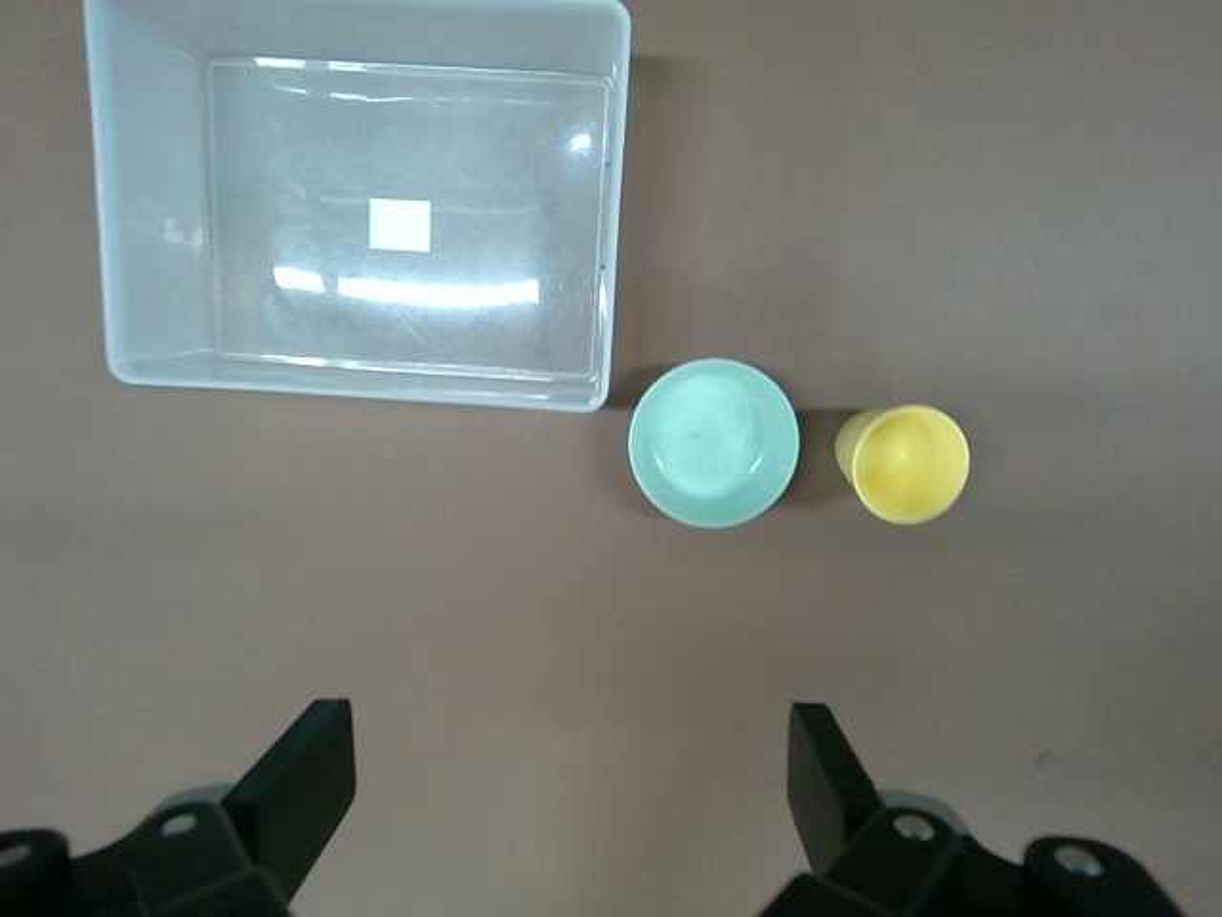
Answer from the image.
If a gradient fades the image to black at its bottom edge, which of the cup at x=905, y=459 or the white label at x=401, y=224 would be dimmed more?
the cup
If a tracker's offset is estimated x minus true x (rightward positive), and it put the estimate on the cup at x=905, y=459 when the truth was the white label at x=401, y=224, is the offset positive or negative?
positive
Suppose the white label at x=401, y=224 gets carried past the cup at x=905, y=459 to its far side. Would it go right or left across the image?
right
